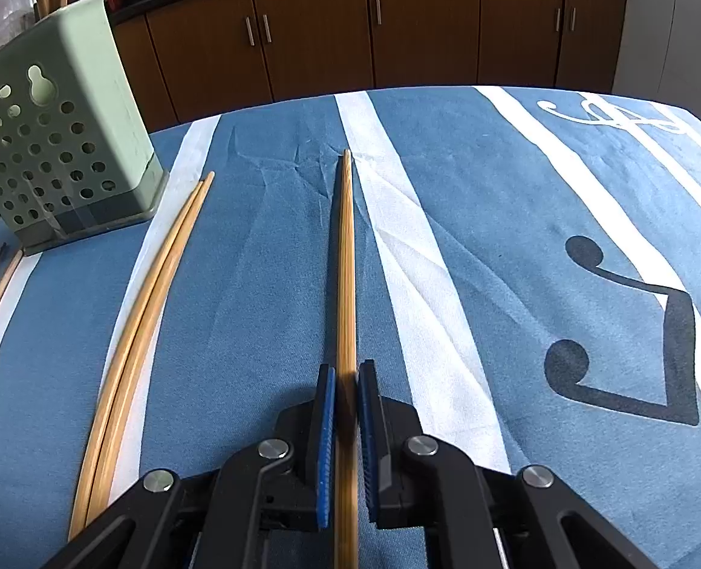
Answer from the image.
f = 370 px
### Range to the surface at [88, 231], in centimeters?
approximately 20.2 cm

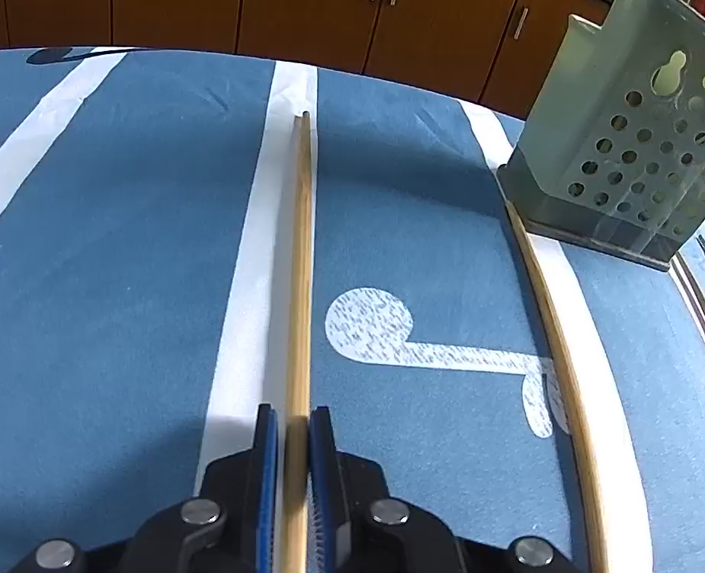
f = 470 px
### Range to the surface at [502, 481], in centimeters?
approximately 13.3 cm

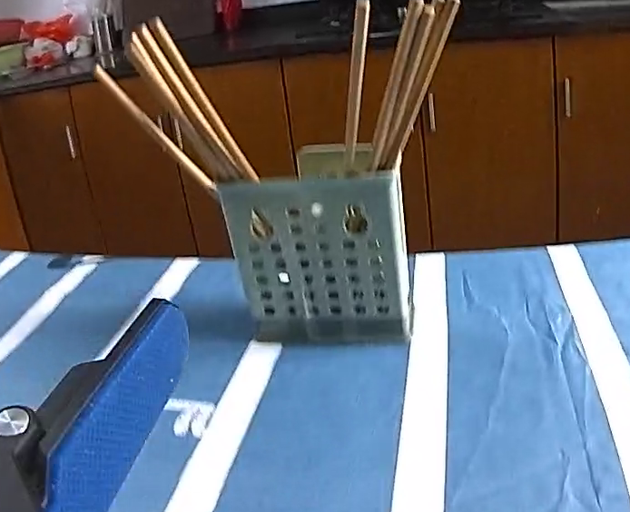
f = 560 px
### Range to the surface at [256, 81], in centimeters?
approximately 152.1 cm

